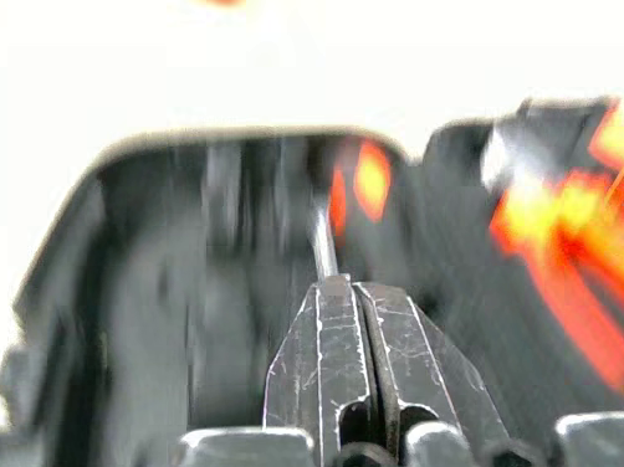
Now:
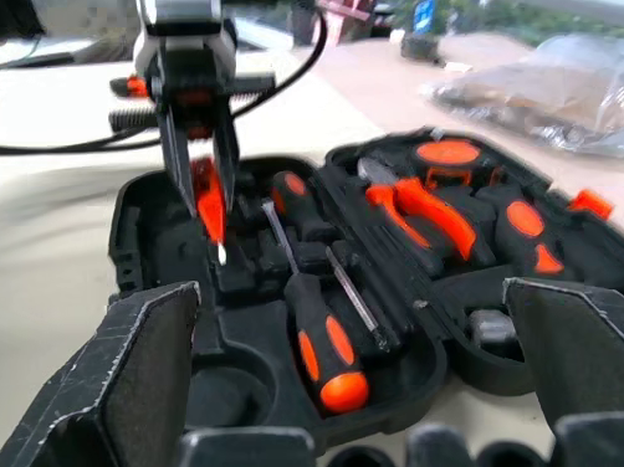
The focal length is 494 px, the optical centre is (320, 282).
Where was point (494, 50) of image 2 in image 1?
out of view
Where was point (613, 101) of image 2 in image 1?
out of view
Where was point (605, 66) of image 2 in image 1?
out of view
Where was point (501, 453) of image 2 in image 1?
on the gripper
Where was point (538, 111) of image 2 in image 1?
out of view
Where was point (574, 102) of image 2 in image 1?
out of view
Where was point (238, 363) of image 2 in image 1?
out of view
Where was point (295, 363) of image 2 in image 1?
out of view
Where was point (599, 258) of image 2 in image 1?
out of view
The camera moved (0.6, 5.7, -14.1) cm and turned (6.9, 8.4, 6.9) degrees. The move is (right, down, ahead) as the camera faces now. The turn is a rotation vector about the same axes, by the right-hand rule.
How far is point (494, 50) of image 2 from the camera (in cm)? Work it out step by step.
Match in image 1: out of view, so can't triangulate
Estimated depth ≈ 75.5 cm
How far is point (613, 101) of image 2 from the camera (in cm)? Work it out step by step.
Match in image 1: out of view, so can't triangulate
Estimated depth ≈ 45.7 cm
